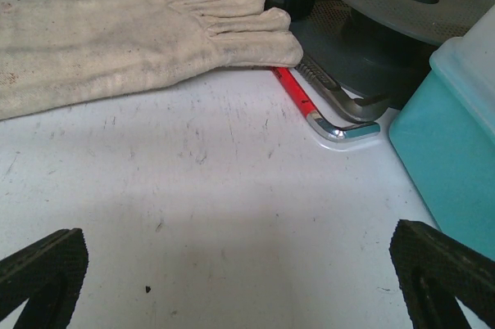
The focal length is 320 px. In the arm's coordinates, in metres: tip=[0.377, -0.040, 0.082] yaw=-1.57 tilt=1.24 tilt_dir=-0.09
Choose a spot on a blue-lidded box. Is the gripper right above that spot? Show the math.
Blue-lidded box: pixel (442, 132)
Spot straight below the gripper: (199, 305)
Gap right in the image ≈ 0.137 m
Gap up in the image ≈ 0.093 m
Image right, in the arm's axes = (cos(yaw), sin(yaw)) = (cos(-1.57), sin(-1.57)) = (0.001, -1.000)
Image up, in the arm's axes = (-sin(yaw), cos(yaw)) = (1.000, 0.001)
Move = gap right * image right + gap up * image up = 0.137 * (0.001, -1.000) + 0.093 * (1.000, 0.001) = (0.093, -0.137) m
New position = tip + move = (0.377, -0.040) + (0.093, -0.137) = (0.470, -0.177) m
Distance to move = sqrt(0.093^2 + (-0.137)^2) = 0.166 m
Lined up (within 0.02 m)? 0.166 >= 0.02, so no
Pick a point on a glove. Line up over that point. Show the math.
Glove: pixel (46, 54)
Spot straight below the gripper: (199, 305)
Gap right in the image ≈ -0.118 m
Gap up in the image ≈ 0.143 m
Image right, in the arm's axes = (cos(yaw), sin(yaw)) = (cos(-1.57), sin(-1.57)) = (0.001, -1.000)
Image up, in the arm's axes = (-sin(yaw), cos(yaw)) = (1.000, 0.001)
Move = gap right * image right + gap up * image up = -0.118 * (0.001, -1.000) + 0.143 * (1.000, 0.001) = (0.143, 0.118) m
New position = tip + move = (0.377, -0.040) + (0.143, 0.118) = (0.520, 0.078) m
Distance to move = sqrt(0.143^2 + 0.118^2) = 0.185 m
Lined up to begin with (within 0.02 m)? 0.185 >= 0.02, so no
